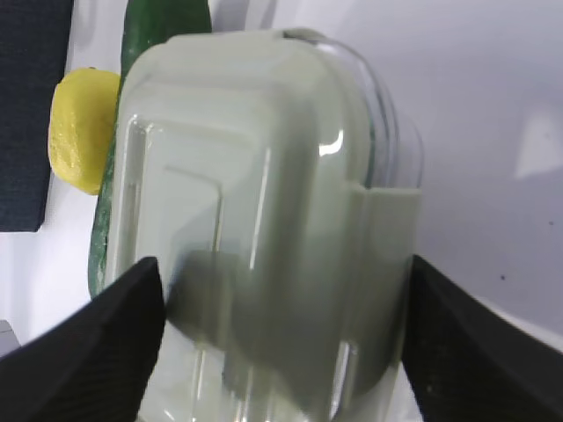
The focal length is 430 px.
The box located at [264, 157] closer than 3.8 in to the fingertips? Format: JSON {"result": true}
